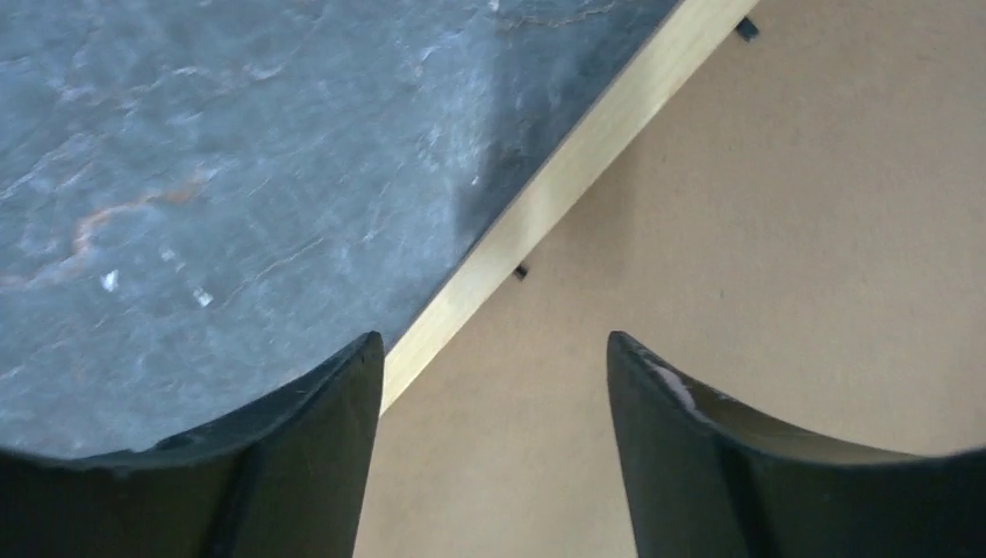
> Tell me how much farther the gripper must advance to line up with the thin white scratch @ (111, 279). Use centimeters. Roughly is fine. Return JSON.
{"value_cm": 7}
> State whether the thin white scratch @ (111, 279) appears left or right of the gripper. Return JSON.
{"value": "left"}
